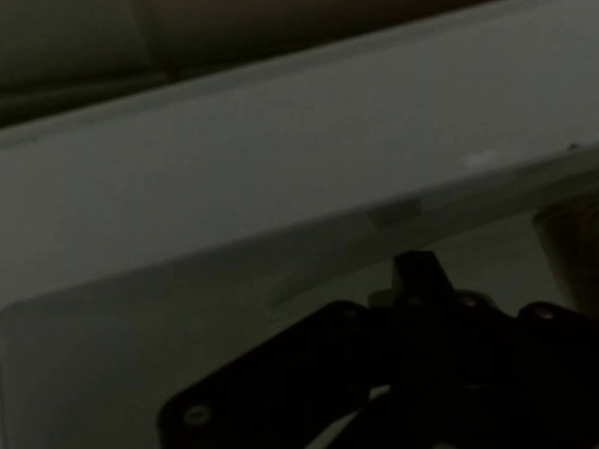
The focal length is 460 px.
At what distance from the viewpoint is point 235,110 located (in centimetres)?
10.0

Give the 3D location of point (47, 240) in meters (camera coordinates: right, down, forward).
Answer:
(-0.052, 0.003, 0.098)

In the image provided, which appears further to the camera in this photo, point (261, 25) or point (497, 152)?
point (261, 25)

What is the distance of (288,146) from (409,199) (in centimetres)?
2.8

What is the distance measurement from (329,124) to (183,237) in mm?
39

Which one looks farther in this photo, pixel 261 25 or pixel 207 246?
pixel 261 25

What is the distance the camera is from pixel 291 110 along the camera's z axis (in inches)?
3.91

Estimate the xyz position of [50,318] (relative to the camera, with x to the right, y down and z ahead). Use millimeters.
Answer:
(-56, 21, 107)

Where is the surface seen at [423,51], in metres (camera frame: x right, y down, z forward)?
(0.027, -0.038, 0.100)

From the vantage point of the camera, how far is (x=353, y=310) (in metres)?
0.118

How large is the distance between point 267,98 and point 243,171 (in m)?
0.017

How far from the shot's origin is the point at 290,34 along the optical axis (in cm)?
12.5

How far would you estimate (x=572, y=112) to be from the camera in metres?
0.096

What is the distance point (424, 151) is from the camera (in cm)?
9.6

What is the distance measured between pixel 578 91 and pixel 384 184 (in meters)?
0.048

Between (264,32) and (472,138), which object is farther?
(264,32)

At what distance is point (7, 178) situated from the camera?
0.100 metres

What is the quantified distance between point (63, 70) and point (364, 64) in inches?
2.99

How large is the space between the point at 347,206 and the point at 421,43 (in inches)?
1.60

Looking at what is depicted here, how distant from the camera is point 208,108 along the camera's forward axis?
100mm

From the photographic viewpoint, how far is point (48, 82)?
0.123m
